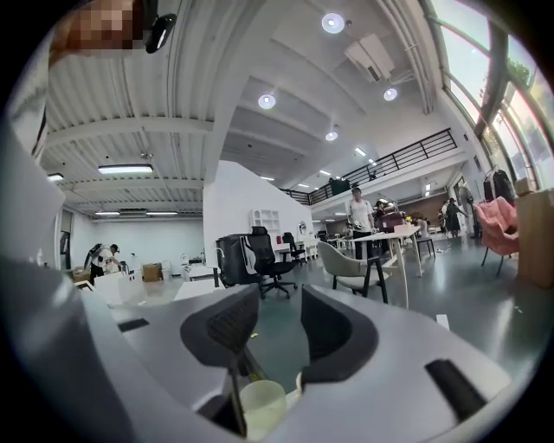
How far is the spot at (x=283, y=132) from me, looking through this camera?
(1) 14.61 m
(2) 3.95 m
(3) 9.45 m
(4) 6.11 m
(4) 6.11 m

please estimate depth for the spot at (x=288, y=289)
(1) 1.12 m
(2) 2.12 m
(2) 2.12 m

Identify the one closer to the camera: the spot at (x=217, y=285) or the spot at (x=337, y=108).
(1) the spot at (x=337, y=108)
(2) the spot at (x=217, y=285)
(2) the spot at (x=217, y=285)

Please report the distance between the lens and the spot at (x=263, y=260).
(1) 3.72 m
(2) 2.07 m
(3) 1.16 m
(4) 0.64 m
(2) 2.07 m

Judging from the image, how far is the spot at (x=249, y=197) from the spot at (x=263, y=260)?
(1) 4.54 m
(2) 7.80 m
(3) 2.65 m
(3) 2.65 m

